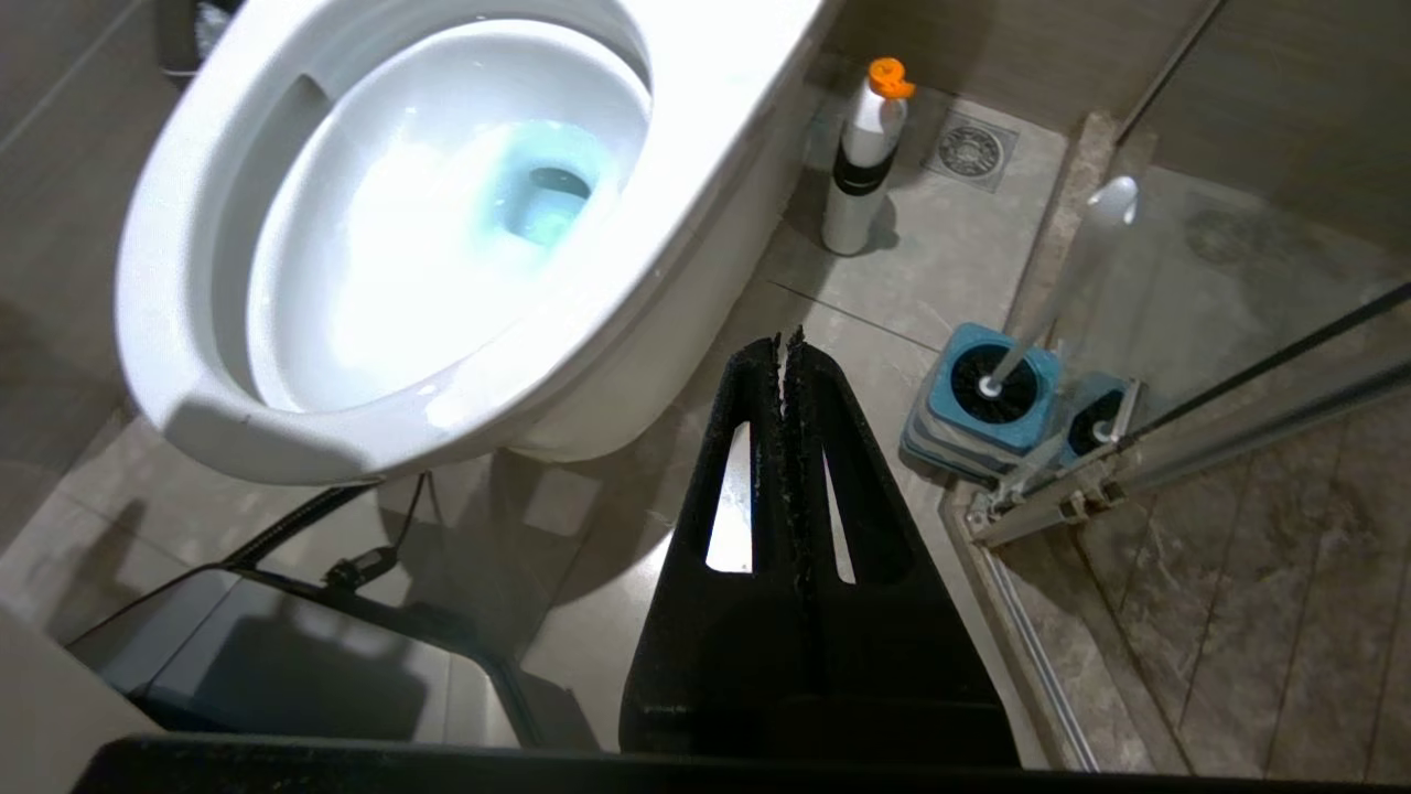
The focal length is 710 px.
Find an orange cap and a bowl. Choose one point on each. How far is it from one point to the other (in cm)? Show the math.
Orange cap: pixel (886, 77), depth: about 63.8 cm
Bowl: pixel (178, 253), depth: about 45.7 cm
Offset in the image plane: about 54.4 cm
Depth offset = 63.8 - 45.7 = 18.1 cm
Total distance = sqrt(offset in the image plane^2 + depth offset^2) = sqrt(54.4^2 + 18.1^2) = 57.3 cm
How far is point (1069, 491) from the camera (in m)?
0.516
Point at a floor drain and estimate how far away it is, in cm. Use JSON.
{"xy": [969, 149], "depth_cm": 93.4}
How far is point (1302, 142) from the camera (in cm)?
72.0
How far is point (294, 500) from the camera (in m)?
0.829
